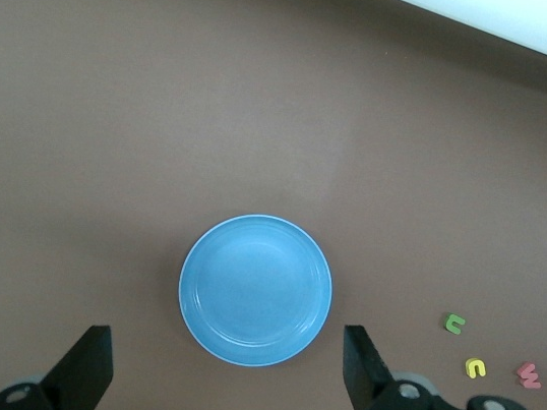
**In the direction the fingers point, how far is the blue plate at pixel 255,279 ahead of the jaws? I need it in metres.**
Around 0.356 metres to go.

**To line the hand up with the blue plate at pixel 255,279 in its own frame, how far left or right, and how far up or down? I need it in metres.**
It's 0.013 metres right and 0.096 metres down.

